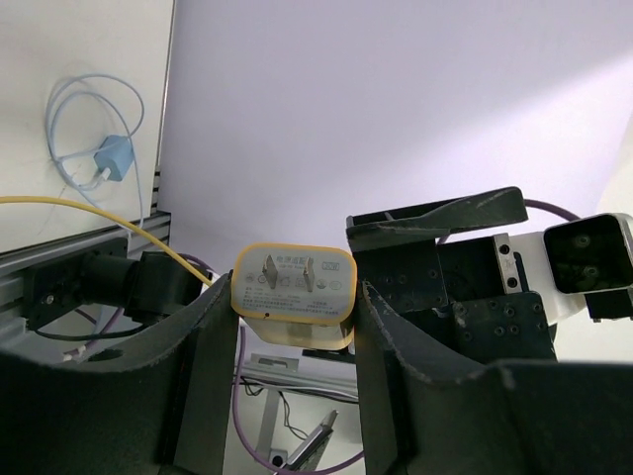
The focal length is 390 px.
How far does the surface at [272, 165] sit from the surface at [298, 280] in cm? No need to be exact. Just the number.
64

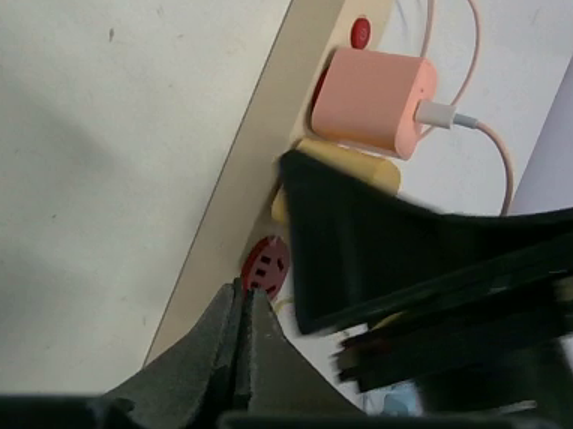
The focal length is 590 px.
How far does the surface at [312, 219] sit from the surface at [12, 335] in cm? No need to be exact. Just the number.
12

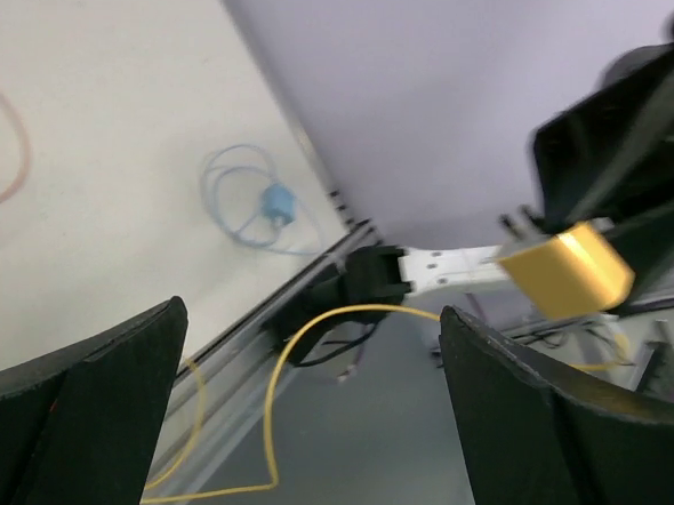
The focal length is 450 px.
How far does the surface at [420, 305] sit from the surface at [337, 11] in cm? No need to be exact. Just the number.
55

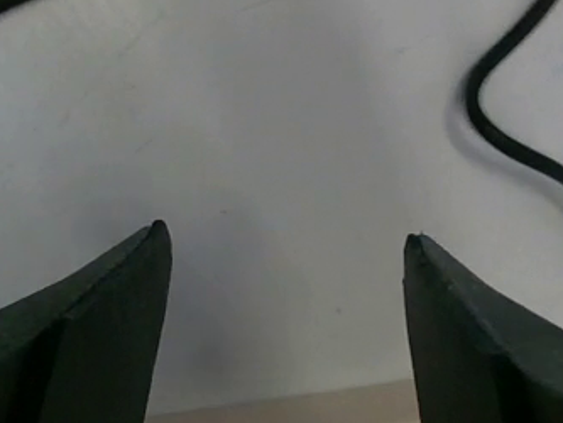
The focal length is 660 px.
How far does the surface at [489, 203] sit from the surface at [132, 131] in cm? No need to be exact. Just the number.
15

